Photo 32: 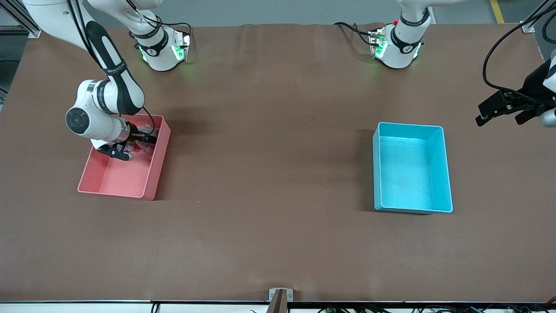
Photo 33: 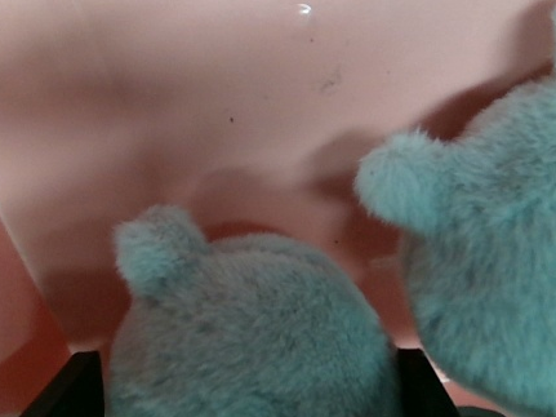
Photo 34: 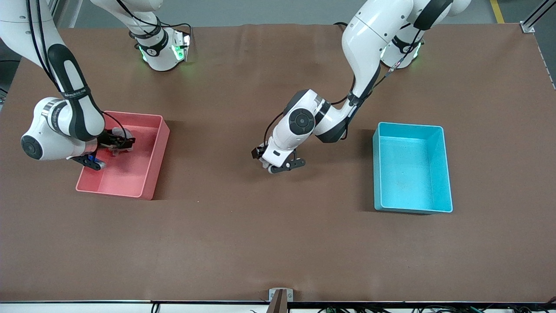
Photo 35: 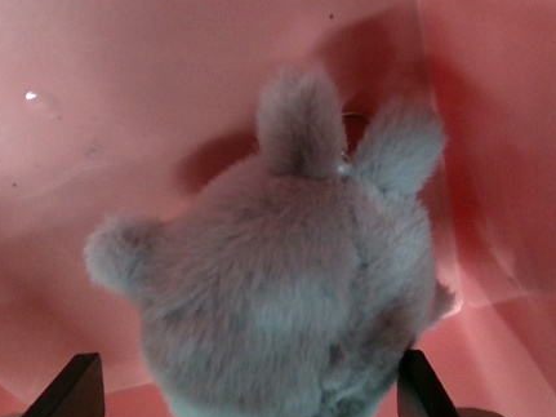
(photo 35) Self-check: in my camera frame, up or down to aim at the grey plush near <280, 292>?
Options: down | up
up
